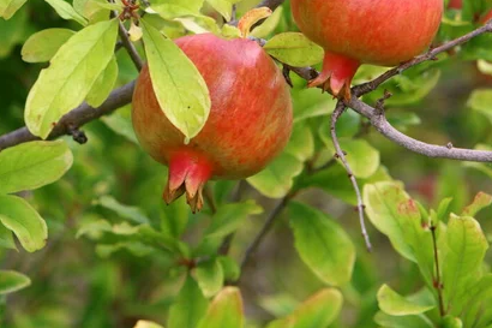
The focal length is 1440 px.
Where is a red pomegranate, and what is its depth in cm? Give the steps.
Location: (228, 120)
Endpoints: (163, 197), (269, 57)
Size in pixels = sqrt((269 - 163)**2 + (197 - 57)**2) = 176 px
Real size ~ 8.3 cm
Distance from the camera = focal length * real size / size in pixels = 1440 * 8.3 / 176 = 67.9 cm
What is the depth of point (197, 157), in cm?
68.7
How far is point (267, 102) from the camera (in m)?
0.683
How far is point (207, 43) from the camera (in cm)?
69.4
